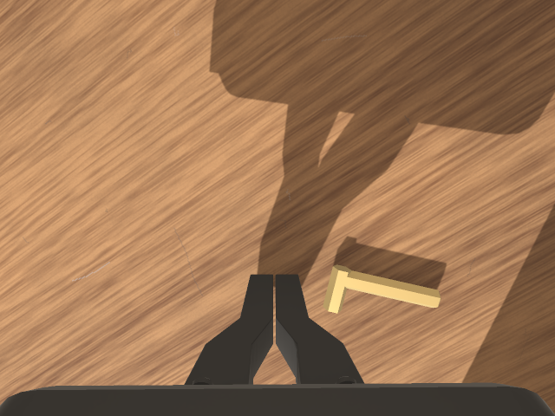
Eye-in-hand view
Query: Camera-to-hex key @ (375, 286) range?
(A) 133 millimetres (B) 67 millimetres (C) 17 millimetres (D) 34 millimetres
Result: A
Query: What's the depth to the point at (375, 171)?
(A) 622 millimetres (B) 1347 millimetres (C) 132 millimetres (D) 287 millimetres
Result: C
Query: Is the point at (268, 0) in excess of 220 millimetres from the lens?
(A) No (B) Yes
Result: A
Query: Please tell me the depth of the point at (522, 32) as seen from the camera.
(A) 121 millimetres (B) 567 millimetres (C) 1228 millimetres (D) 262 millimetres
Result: A
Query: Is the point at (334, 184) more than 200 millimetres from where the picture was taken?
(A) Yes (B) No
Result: B
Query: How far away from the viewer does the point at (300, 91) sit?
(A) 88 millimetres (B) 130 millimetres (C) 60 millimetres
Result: B
